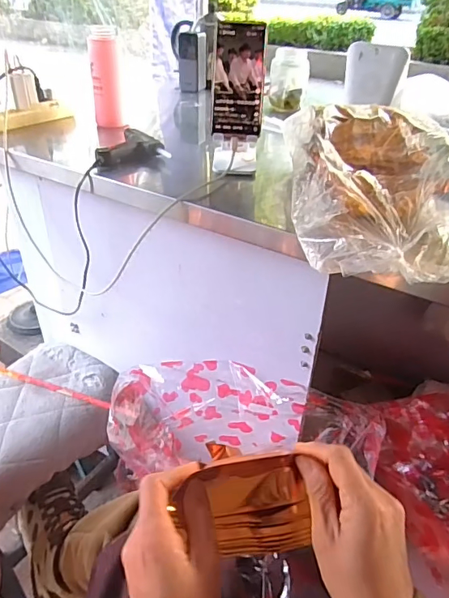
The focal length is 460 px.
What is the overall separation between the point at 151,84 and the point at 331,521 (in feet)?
5.72

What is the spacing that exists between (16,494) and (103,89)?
69.0 centimetres

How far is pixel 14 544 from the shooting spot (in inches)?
31.48

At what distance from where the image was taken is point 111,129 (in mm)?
829

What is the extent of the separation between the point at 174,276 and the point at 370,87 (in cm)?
49.9

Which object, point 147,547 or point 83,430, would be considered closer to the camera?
point 147,547

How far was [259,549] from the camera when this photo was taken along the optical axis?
13.48 inches

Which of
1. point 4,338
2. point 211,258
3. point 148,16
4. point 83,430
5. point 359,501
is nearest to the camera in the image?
point 359,501

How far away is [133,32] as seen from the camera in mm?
1586

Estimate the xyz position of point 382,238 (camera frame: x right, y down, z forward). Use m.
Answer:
(0.142, -0.054, 0.413)

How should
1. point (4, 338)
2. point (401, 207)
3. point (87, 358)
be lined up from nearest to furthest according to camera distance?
point (401, 207) < point (87, 358) < point (4, 338)

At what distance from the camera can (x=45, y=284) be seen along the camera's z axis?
88.8cm

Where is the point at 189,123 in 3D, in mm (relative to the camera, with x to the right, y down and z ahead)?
(-81, -405, 1061)

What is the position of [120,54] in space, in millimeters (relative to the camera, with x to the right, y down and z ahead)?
(-355, -832, 1566)

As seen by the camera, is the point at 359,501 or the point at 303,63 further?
the point at 303,63

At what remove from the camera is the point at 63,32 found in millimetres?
1314

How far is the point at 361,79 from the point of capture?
0.83 m

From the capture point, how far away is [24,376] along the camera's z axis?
868 millimetres

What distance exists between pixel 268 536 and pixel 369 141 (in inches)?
17.61

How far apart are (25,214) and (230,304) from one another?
1.264ft

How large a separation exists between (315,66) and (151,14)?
85.1cm

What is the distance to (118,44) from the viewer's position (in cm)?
154.9

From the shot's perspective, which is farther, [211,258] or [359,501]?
[211,258]
